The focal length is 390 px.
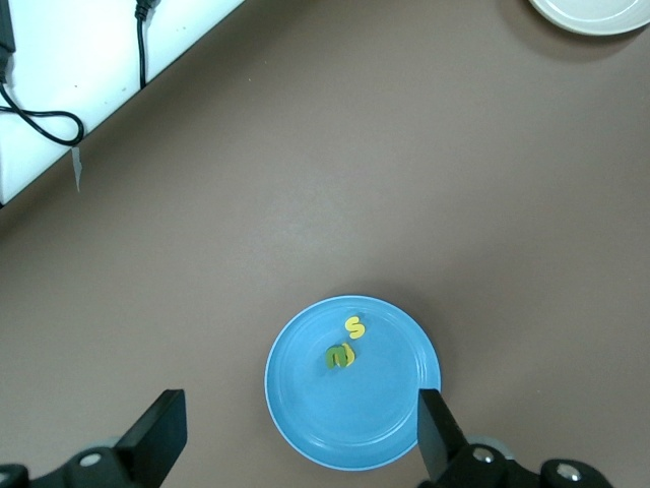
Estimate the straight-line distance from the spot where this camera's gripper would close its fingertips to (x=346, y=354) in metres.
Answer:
0.295

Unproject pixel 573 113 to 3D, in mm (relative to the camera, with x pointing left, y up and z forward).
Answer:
(-288, 159, 459)

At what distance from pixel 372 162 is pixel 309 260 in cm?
13.8

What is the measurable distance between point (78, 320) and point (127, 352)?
2.80 inches

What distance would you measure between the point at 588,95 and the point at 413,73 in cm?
20.6

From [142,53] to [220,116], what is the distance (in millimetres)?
122

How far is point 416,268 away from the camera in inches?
18.16

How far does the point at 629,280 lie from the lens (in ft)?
1.489

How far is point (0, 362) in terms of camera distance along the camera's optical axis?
0.474m

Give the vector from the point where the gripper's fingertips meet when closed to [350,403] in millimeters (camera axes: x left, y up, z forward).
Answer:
(-37, -116, 289)

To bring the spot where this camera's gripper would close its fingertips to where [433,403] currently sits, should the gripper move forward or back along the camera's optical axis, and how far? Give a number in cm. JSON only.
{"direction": "back", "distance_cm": 2.9}

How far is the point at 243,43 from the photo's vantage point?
1.548 ft

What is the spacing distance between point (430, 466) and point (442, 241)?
353 millimetres

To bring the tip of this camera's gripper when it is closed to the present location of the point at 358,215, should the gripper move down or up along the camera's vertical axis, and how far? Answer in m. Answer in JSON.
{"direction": "up", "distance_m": 0.102}

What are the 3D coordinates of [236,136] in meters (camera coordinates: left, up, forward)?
(0.110, 0.133, 0.470)

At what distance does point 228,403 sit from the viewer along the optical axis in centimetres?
46.6

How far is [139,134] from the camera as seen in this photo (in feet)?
1.554

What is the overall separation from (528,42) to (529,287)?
289 mm

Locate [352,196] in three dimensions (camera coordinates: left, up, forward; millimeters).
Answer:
(-29, 61, 464)

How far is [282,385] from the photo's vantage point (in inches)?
17.75

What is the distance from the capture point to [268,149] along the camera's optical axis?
46.8 cm

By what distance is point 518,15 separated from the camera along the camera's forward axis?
0.462 m
